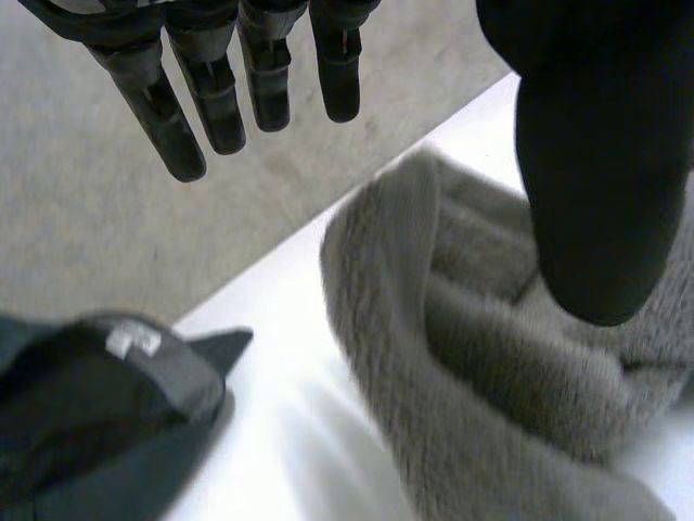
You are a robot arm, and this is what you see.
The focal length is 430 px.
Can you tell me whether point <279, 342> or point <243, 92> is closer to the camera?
point <279, 342>

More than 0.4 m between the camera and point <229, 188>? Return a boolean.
true

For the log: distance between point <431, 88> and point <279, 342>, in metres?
0.611

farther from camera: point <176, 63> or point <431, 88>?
point <431, 88>

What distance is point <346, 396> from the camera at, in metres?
0.295

